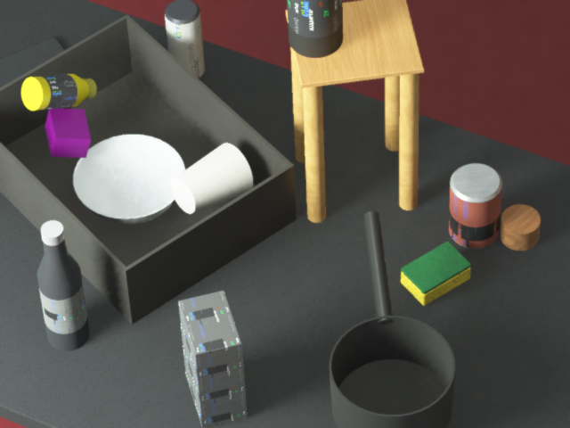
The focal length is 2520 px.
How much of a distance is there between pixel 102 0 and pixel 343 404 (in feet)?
6.370

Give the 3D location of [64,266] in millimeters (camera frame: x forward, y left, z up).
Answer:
(3428, 300, -71)

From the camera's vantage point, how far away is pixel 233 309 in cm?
358.6

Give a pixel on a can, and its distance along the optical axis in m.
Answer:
[475, 205], 3.567 m

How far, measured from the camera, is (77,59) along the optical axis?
3.786 meters

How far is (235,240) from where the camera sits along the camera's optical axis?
11.870 ft

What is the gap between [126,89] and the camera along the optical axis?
3868 millimetres

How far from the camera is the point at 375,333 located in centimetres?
346.9

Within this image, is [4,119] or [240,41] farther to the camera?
[240,41]

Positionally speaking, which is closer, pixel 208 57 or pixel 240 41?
pixel 208 57

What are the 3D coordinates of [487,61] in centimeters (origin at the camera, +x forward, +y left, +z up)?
(498.8, -40.1, 30.0)

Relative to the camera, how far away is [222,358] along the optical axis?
334.8cm

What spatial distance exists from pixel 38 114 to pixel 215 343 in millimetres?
634

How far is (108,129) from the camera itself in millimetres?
3815

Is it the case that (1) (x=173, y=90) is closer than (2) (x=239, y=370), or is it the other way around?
(2) (x=239, y=370)

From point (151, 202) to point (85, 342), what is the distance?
0.879 feet

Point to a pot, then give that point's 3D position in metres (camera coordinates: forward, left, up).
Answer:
(390,362), at (3.512, -0.147, -0.206)

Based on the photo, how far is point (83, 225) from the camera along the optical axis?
11.614 feet

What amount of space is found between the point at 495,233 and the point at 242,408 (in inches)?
18.64
